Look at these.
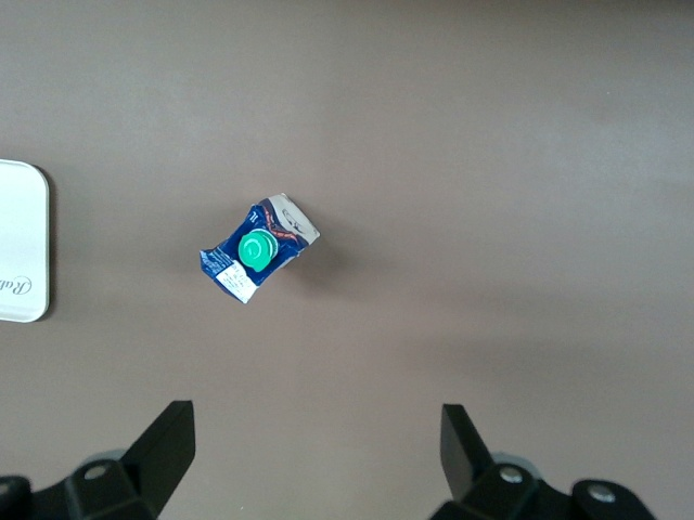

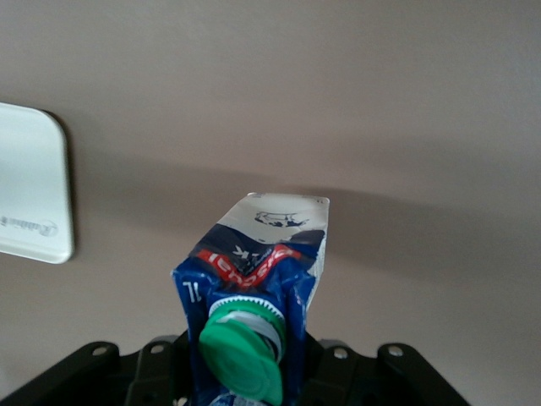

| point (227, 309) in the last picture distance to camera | 11.2 cm |
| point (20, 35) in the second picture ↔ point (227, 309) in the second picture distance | 45.1 cm |
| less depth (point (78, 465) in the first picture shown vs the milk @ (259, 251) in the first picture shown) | The milk @ (259, 251) in the first picture shown |
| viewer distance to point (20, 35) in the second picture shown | 37.9 cm |
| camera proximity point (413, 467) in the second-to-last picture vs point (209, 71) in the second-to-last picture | Point (209, 71) in the second-to-last picture |
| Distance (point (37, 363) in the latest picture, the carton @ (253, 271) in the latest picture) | 67.3 cm |
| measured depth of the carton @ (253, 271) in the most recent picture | 12.6 cm |
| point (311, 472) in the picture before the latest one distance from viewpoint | 63.8 cm |
